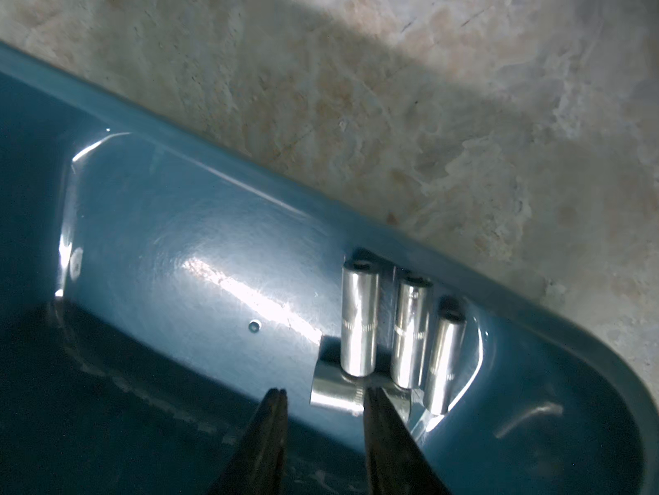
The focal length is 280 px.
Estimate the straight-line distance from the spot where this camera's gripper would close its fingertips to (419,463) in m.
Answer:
0.040

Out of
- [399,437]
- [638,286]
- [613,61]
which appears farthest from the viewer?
[638,286]

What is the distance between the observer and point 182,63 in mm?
112

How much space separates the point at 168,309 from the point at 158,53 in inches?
4.35

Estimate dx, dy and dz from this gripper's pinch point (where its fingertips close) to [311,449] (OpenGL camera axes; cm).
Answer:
(-0.7, -5.8, -6.4)

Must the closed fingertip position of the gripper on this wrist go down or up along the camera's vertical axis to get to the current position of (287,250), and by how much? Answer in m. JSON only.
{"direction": "up", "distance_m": 0.049}

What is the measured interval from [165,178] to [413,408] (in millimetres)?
160

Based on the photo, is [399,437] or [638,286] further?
[638,286]

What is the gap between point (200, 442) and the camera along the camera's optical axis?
149mm

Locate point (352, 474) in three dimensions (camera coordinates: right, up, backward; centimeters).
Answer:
(1.3, -11.8, -15.6)

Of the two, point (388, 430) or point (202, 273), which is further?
point (202, 273)

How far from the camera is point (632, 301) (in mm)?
127

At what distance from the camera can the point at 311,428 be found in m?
0.157

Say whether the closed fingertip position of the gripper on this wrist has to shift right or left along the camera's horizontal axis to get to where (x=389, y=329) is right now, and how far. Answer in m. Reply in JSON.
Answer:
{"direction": "right", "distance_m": 0.032}

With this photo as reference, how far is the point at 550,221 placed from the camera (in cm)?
12.0

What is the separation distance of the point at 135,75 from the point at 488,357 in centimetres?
19.6

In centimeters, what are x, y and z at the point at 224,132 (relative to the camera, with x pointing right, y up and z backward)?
(-4.6, 4.7, -11.9)

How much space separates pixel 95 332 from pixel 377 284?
156 millimetres

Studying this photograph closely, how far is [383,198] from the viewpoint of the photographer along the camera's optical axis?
0.122m

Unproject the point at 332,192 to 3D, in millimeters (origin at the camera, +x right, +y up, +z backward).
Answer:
(1, 23, -123)

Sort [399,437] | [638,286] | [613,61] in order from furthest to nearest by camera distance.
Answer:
[638,286]
[613,61]
[399,437]

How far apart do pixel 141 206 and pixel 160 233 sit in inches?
0.54

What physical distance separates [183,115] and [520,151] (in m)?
0.141

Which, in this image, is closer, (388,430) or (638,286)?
(388,430)

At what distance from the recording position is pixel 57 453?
0.123 metres

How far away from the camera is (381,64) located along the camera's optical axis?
10.8cm

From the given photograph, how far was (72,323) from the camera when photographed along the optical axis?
0.484 ft
